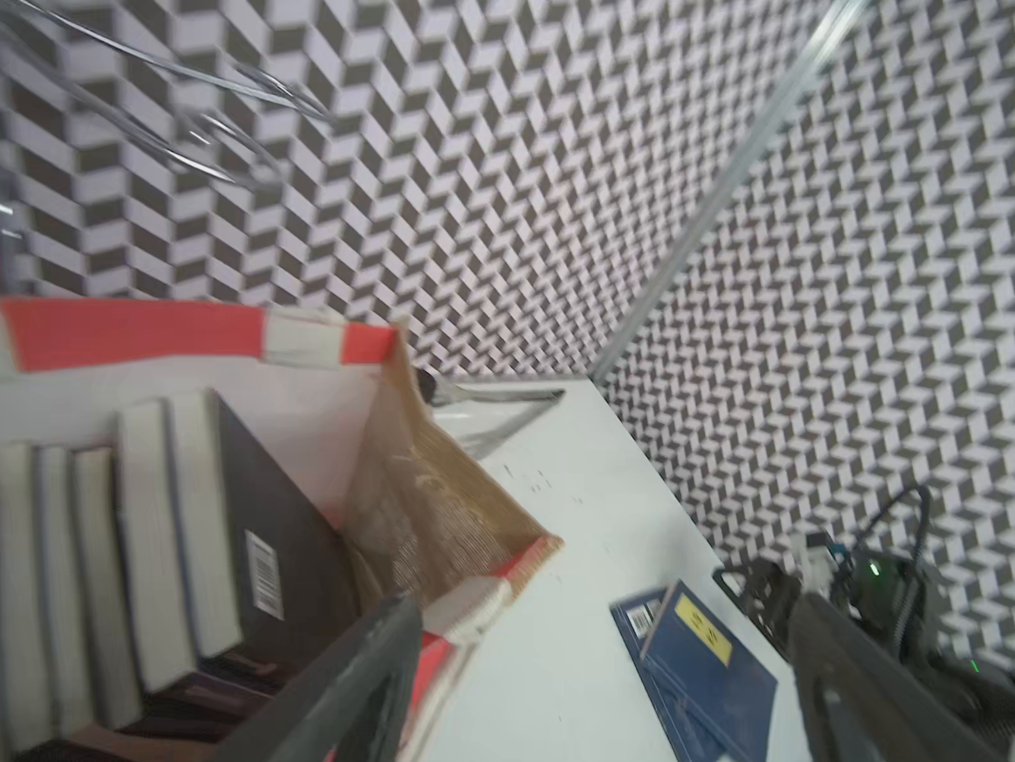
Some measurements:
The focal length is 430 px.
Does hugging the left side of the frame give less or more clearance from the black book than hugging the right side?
Less
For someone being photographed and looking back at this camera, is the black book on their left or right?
Right
